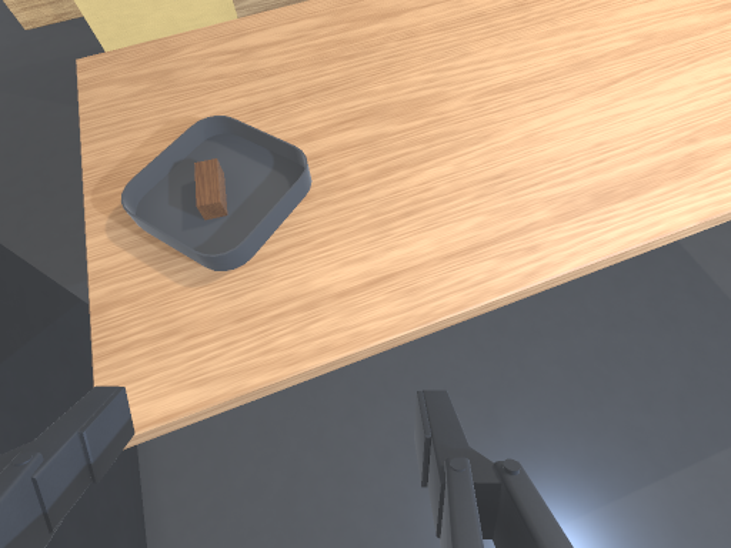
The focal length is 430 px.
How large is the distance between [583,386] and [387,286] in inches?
38.03

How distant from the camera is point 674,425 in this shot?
109.5cm

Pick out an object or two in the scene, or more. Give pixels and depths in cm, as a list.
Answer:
- block (210, 189): 46.7 cm
- tray (247, 191): 49.5 cm

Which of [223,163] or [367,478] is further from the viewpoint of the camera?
[367,478]

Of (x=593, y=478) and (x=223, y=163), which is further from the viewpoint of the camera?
(x=593, y=478)

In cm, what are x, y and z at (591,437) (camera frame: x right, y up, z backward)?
(58.0, -41.9, -109.1)

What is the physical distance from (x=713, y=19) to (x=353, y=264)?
0.654 m

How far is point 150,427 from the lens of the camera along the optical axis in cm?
37.3

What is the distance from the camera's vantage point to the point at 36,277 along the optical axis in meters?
0.957

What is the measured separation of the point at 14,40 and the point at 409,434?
2.594 meters

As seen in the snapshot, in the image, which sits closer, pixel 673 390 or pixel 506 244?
pixel 506 244

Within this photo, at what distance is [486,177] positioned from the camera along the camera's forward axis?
493 mm

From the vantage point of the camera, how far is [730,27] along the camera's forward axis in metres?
0.606

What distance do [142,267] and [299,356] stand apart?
0.667ft

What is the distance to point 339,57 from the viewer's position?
2.014 feet

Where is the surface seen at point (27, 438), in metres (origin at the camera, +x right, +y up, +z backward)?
(-0.612, -0.299, -0.771)

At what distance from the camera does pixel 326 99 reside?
0.572 m

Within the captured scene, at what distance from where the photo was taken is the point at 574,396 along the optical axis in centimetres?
114.3
